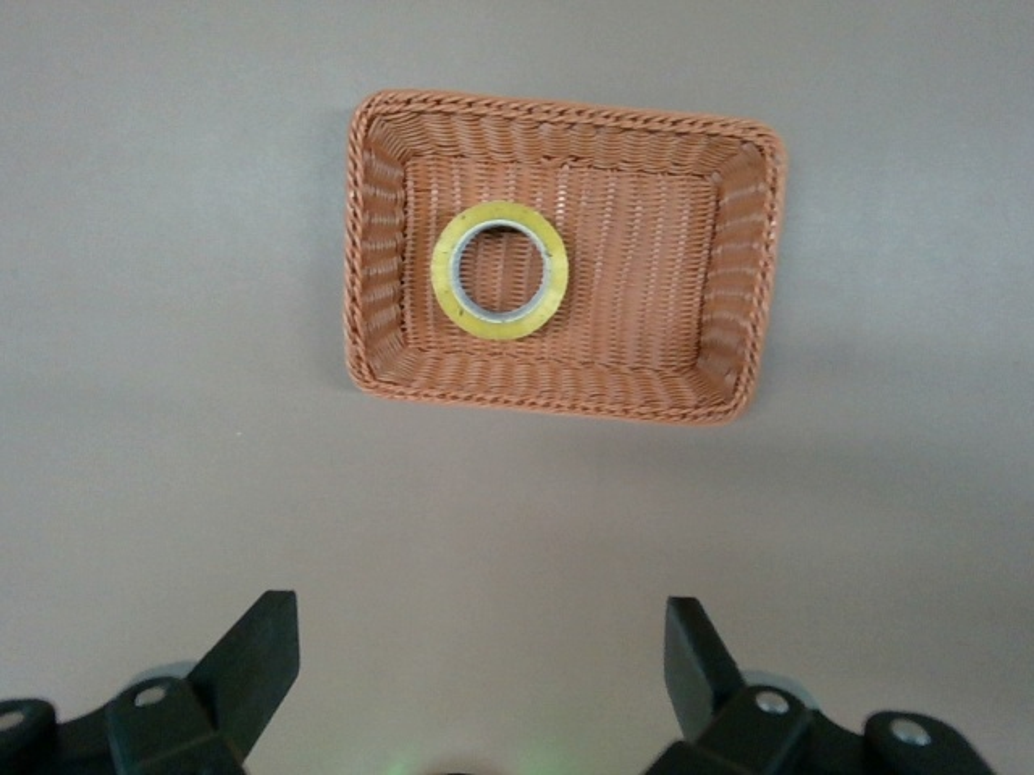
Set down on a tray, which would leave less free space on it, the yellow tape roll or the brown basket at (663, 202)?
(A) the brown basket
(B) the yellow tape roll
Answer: A
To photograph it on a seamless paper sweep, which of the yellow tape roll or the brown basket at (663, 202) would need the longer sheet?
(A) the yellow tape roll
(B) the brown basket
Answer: B
